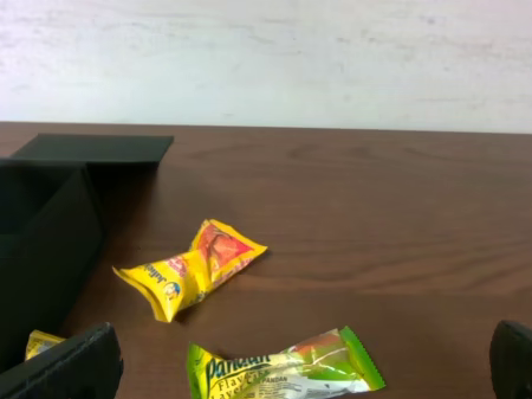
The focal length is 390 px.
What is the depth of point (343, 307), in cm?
31.3
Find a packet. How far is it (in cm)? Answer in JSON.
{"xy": [253, 388], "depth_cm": 23.2}
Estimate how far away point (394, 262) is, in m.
0.359
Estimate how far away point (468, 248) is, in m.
0.378
